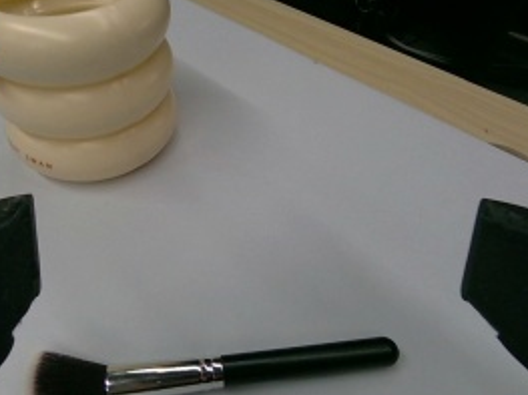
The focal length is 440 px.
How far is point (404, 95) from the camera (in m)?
0.346
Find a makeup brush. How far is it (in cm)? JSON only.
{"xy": [81, 383], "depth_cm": 16.6}
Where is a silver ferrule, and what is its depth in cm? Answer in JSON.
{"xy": [149, 381], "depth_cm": 17.0}
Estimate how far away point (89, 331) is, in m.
0.193
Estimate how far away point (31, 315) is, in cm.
19.8
